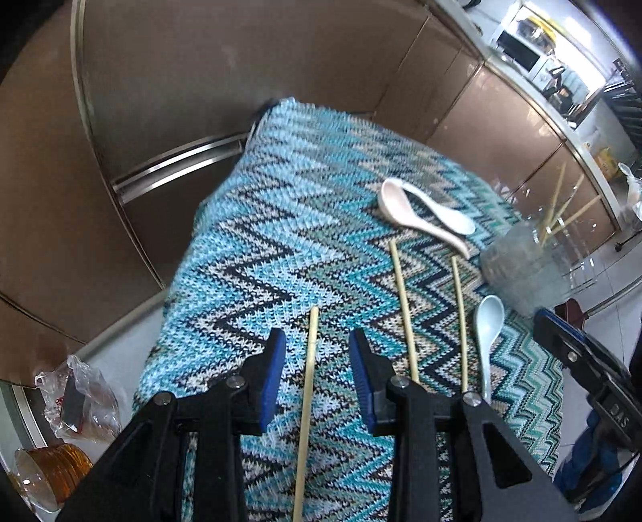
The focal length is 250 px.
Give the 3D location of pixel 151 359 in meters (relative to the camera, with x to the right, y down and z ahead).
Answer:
(-0.113, 0.061, 0.131)

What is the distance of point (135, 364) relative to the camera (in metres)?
0.465

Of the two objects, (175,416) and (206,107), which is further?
(206,107)

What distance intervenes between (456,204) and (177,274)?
365 mm

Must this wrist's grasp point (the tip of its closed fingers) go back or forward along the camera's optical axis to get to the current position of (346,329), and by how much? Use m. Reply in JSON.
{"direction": "forward", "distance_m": 0.053}

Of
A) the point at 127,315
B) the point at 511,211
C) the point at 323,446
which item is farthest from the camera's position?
the point at 127,315

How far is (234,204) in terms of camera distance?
0.670 ft

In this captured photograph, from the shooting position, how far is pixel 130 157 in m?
0.209

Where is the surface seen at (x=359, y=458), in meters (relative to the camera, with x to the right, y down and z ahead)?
(0.030, 0.136, 0.138)

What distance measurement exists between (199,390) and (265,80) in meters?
0.360

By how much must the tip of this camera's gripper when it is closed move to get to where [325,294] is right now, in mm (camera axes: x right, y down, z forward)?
(6, -16, 61)

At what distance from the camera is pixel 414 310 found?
210 mm

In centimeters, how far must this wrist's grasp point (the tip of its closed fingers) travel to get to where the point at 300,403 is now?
5.9

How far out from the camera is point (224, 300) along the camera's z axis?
16.5cm

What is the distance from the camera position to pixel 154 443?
46 millimetres

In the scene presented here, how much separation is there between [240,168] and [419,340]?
0.240m

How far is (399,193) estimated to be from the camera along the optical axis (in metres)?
0.252

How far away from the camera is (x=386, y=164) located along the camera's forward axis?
0.989 ft

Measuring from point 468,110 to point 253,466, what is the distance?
1.198m

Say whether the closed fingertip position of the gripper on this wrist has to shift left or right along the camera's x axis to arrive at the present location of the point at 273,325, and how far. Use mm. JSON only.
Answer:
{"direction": "left", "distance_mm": 31}

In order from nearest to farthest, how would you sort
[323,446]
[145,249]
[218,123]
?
[323,446], [218,123], [145,249]

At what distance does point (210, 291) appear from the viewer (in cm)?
16.5

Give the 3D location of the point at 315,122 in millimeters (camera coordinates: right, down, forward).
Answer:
(-4, -208, 303)

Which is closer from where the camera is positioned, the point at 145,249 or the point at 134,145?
the point at 134,145

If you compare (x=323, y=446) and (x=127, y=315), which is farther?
(x=127, y=315)

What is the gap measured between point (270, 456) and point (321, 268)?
148mm

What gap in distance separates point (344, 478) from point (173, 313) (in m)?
0.171
